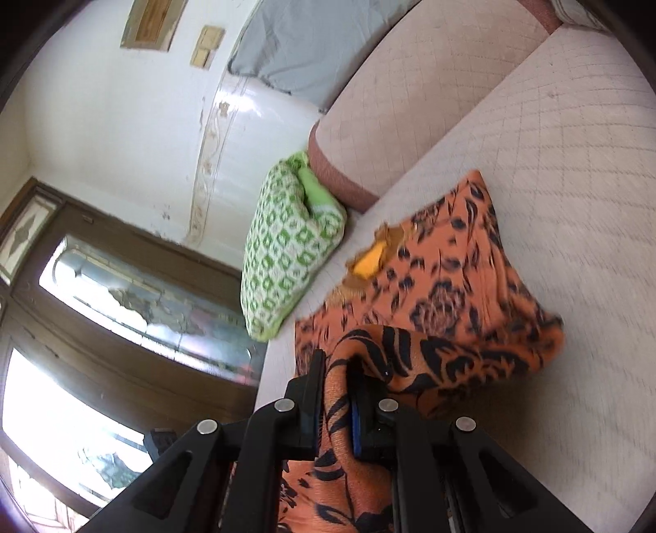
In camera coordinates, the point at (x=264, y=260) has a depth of 70 cm.
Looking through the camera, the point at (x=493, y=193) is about 26 cm away.
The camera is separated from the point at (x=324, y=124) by 58 cm.
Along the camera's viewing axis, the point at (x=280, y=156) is 87 cm out.
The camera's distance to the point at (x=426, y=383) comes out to 10 cm.
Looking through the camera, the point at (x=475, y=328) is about 20 cm away.
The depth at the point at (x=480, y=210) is 24 cm.
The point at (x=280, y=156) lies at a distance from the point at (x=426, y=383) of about 98 cm.
